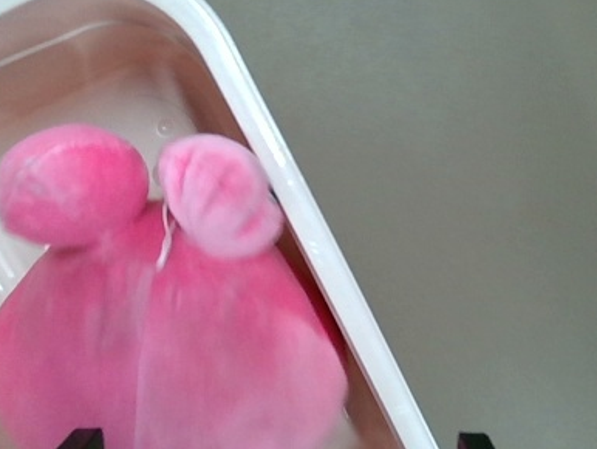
| additional distance the point at (590, 16) beyond the point at (378, 350) (inches) | 5 |
| depth at the point at (438, 339) (inches) | 16 |
| distance camera to the point at (195, 298) (inches) | 9 |
| larger camera distance the point at (259, 76) or the point at (218, 442) | point at (259, 76) |
| the point at (232, 220) observed depth (inches) | 9 |
